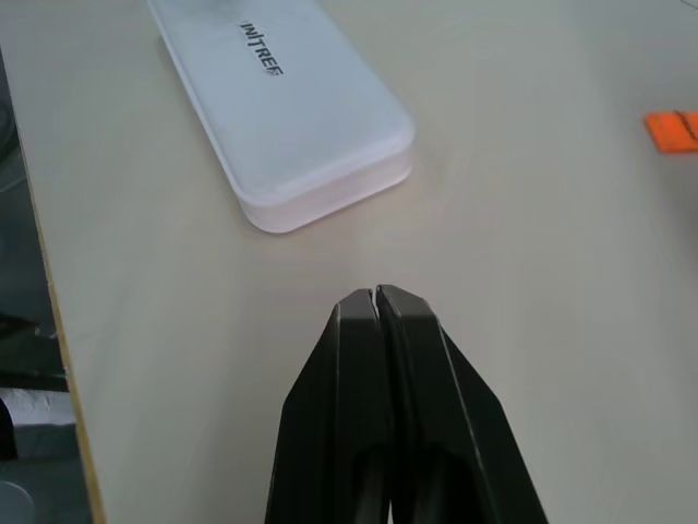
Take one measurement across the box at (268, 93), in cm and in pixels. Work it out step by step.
Actual size ≈ 6.9 cm
Endpoints: (203, 125), (357, 52)
Size in pixels = sqrt((357 - 203)^2 + (125 - 52)^2) = 170 px
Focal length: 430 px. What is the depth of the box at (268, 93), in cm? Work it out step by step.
Distance from the camera = focal length * actual size / size in pixels = 430 * 6.9 / 170 = 17.5 cm
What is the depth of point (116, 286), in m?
0.16
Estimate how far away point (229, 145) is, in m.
0.15
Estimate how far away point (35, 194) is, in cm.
18.5
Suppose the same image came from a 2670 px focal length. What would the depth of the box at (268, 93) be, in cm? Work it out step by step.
Distance from the camera = focal length * actual size / size in pixels = 2670 * 6.9 / 170 = 108.4 cm
